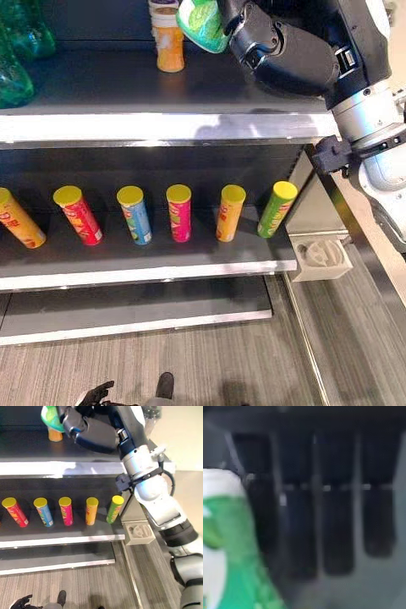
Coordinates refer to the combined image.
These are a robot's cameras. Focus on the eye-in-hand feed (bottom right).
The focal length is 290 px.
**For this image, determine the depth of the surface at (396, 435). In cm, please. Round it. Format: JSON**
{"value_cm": 9}

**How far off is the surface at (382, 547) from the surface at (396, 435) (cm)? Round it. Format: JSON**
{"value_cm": 5}

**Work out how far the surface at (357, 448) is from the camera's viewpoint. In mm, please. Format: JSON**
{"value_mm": 99}

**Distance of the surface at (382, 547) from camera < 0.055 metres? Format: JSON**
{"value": false}

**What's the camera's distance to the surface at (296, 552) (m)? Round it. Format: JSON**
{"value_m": 0.11}

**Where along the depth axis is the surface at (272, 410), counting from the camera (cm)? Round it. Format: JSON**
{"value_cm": 6}

